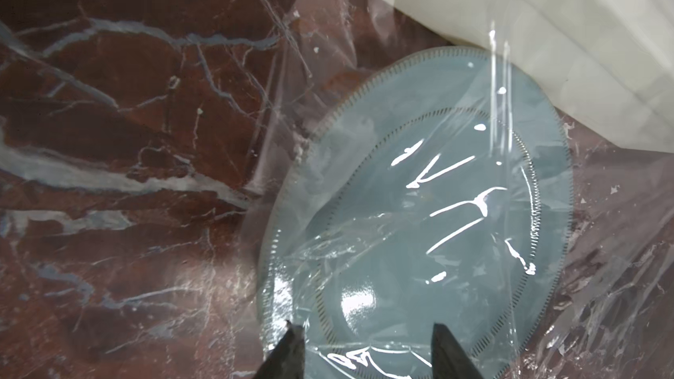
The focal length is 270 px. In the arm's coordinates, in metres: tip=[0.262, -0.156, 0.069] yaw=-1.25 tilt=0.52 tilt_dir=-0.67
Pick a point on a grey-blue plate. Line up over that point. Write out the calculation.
Grey-blue plate: at (418, 231)
Going straight down, the gripper lands at: (326, 273)
Gap right in the image ≈ 0.056 m
Gap up in the image ≈ 0.013 m
Image right, in the arm's axes = (cos(yaw), sin(yaw)) = (cos(-1.25), sin(-1.25)) = (0.315, -0.949)
Image up, in the arm's axes = (-sin(yaw), cos(yaw)) = (0.949, 0.315)
Move = gap right × image right + gap up × image up = 0.056 × (0.315, -0.949) + 0.013 × (0.949, 0.315) = (0.030, -0.049) m
New position = tip + move = (0.262, -0.156) + (0.030, -0.049) = (0.292, -0.205) m
Distance to move = √(0.030² + (-0.049)²) = 0.057 m
Lined up before the move (within 0.02 m)? 0.057 ≥ 0.02, so no
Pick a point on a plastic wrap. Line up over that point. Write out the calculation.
Plastic wrap: at (445, 204)
Going straight down, the gripper lands at: (326, 273)
Gap right in the image ≈ 0.073 m
Gap up in the image ≈ 0.027 m
Image right, in the arm's axes = (cos(yaw), sin(yaw)) = (cos(-1.25), sin(-1.25)) = (0.315, -0.949)
Image up, in the arm's axes = (-sin(yaw), cos(yaw)) = (0.949, 0.315)
Move = gap right × image right + gap up × image up = 0.073 × (0.315, -0.949) + 0.027 × (0.949, 0.315) = (0.049, -0.061) m
New position = tip + move = (0.262, -0.156) + (0.049, -0.061) = (0.311, -0.217) m
Distance to move = √(0.049² + (-0.061)²) = 0.078 m
Lined up before the move (within 0.02 m)? 0.078 ≥ 0.02, so no
